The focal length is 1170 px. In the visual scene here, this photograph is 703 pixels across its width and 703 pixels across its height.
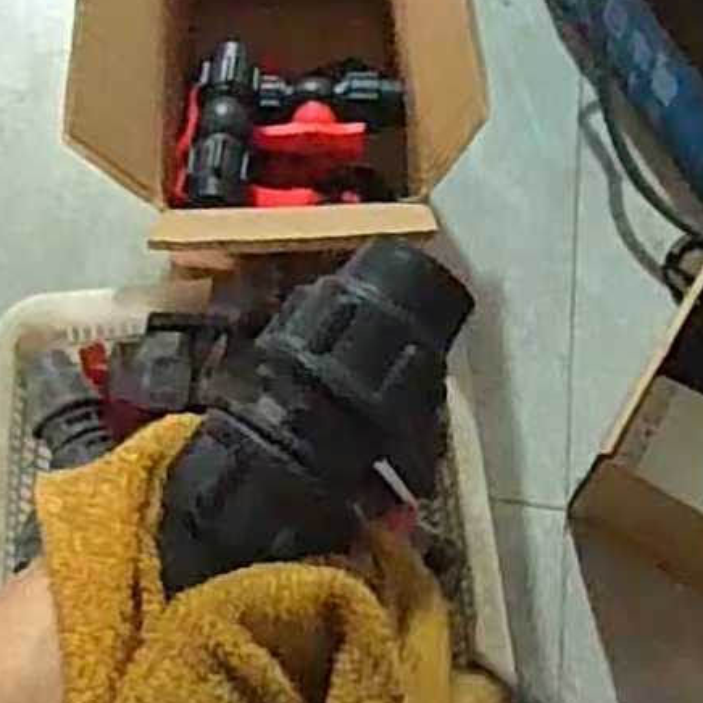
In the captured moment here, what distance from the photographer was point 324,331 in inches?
11.58

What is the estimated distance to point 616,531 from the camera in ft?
2.682

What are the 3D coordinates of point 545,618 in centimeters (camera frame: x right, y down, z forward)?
(13.6, 18.5, 83.5)

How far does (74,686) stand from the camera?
9.99 inches

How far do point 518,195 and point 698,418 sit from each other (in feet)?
0.799

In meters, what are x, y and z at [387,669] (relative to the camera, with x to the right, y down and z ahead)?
(0.008, 0.073, 0.277)

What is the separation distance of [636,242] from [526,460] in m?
0.219

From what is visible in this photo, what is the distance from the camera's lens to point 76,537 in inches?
10.85

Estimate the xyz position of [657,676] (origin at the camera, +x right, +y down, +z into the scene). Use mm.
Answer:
(207, 218, 813)

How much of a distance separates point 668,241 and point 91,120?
0.492 m

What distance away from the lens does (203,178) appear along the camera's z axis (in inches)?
30.03

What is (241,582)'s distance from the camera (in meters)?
0.272

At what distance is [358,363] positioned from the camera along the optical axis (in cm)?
29.4

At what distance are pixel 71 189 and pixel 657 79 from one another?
49.3 centimetres

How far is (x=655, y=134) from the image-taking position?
96.6 cm

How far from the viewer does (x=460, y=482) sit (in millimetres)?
750
